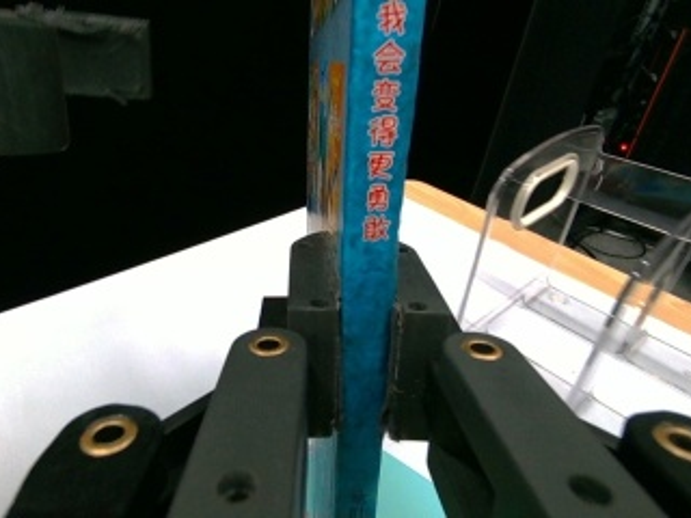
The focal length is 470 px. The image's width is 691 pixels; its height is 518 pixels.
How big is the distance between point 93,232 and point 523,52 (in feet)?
3.73

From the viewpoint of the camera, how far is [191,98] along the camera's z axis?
2.902ft

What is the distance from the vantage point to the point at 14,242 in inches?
31.12

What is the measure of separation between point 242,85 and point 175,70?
0.467 feet

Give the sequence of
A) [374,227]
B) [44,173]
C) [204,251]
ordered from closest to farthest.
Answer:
1. [374,227]
2. [204,251]
3. [44,173]

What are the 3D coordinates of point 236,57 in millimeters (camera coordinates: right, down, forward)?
(-215, -396, 903)

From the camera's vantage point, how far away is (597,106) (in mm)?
1722

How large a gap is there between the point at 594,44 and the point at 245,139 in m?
0.95

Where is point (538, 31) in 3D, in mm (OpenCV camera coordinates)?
(494, -587, 1242)

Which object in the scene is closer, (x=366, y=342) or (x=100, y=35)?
(x=366, y=342)

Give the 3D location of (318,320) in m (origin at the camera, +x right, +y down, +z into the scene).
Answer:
(-0.005, 0.010, 0.077)

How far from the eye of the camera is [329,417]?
0.08 meters

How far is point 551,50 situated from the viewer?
4.161 feet

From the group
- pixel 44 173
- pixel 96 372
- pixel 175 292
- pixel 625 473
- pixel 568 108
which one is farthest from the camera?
pixel 568 108

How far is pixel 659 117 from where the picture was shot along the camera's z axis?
64.85 inches

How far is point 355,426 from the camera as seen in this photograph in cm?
8.5

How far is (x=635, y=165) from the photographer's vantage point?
1.050 ft

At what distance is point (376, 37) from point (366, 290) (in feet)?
0.12

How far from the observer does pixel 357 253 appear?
7.4 cm

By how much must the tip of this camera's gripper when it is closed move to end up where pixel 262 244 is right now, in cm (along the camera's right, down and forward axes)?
(-8.1, -2.0, 33.6)

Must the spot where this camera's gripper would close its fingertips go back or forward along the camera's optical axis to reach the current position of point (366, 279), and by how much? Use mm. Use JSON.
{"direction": "back", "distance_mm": 36}

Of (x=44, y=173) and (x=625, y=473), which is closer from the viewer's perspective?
(x=625, y=473)

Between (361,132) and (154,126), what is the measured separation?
2.978 feet

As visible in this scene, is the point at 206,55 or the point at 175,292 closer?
the point at 175,292

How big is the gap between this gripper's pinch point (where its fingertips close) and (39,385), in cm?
27.9

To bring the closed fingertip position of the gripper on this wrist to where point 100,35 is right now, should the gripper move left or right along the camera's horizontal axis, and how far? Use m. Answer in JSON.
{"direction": "left", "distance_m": 0.066}

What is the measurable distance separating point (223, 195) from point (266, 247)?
0.62 meters
